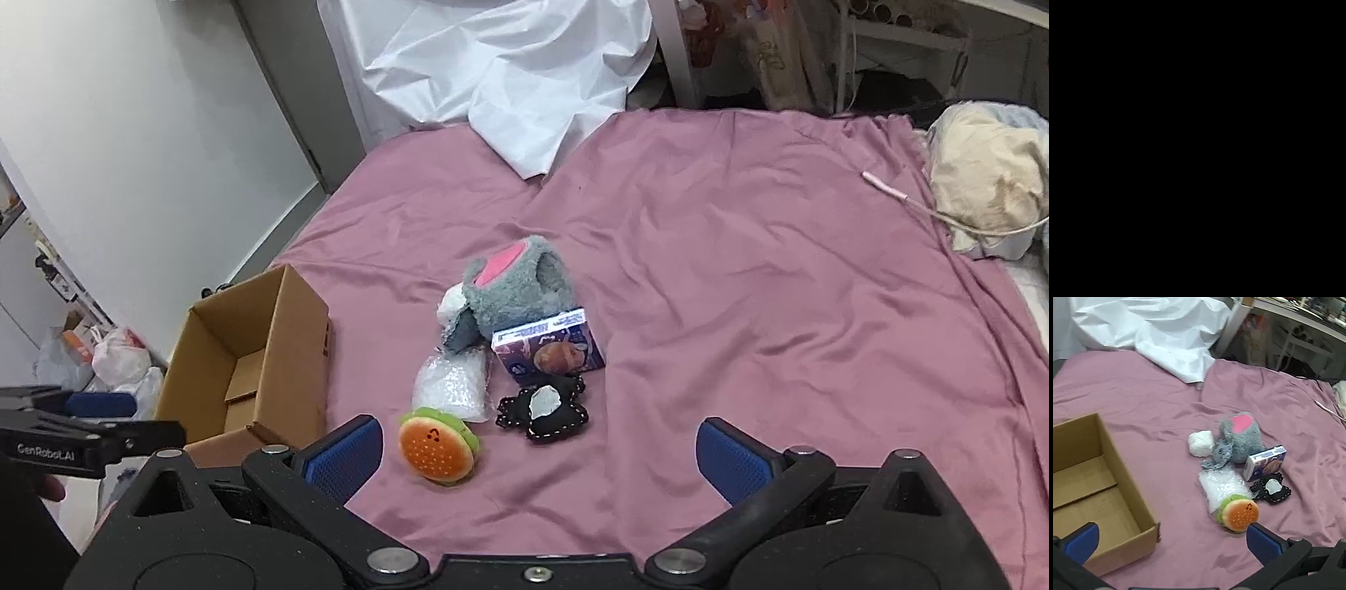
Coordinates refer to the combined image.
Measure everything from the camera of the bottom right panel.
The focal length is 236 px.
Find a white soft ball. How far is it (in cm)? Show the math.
Position in the image: (1200, 444)
Edges: (1200, 431), (1202, 457)
Span in the image = sqrt((1202 - 1200)**2 + (457 - 431)**2) = 26 px
Physical span ~ 4.6 cm
Distance from the camera = focal length * physical span / span in the image = 236 * 4.6 / 26 = 41.8 cm
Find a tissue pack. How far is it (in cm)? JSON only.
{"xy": [1265, 462], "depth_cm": 35.9}
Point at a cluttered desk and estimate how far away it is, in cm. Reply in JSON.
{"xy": [1317, 311], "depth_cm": 74.2}
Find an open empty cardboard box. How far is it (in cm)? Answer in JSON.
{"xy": [1074, 491], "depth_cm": 34.2}
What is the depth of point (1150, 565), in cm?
29.5
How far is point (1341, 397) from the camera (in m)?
0.589
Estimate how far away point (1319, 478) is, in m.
0.409
